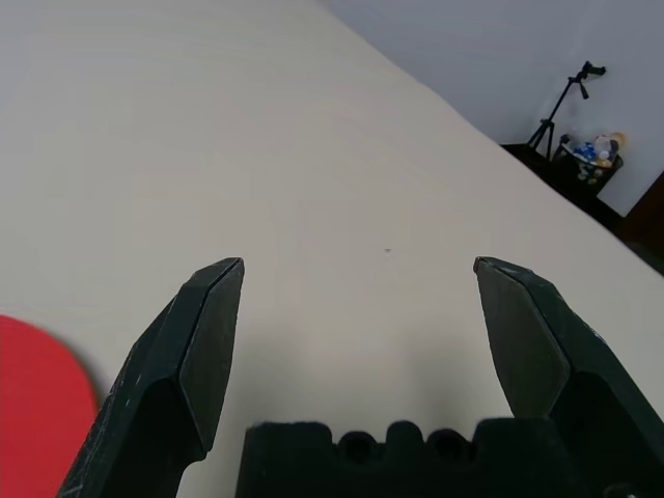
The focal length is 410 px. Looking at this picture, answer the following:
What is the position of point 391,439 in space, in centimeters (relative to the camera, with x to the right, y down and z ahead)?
(1.0, 2.9, 6.3)

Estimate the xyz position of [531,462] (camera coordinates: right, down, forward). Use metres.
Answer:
(0.030, 0.032, 0.060)

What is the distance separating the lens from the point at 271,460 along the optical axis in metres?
0.059

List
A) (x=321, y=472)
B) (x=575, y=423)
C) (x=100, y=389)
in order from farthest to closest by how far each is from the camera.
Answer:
(x=100, y=389) → (x=575, y=423) → (x=321, y=472)

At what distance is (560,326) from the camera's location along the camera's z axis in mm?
85

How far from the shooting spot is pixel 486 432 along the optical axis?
0.063 meters

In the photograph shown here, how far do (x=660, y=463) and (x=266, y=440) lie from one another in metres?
0.060

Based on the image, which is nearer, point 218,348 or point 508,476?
point 508,476

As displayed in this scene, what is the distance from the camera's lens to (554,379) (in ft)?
0.263

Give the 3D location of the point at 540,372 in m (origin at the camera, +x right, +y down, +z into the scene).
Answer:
(0.046, 0.026, 0.086)

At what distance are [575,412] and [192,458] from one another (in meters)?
0.077

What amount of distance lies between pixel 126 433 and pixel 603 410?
0.269ft

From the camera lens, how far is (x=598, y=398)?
0.244 feet

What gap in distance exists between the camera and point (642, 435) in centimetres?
6.6

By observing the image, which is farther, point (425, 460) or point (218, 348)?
point (218, 348)

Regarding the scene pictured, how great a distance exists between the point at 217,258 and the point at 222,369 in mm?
112

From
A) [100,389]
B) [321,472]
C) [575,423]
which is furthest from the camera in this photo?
[100,389]

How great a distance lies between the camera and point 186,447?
0.081 m

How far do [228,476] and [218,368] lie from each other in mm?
61

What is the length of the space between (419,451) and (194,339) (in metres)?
0.048

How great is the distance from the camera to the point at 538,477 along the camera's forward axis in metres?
0.058

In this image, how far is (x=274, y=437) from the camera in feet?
0.205

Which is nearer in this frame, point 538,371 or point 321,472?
point 321,472
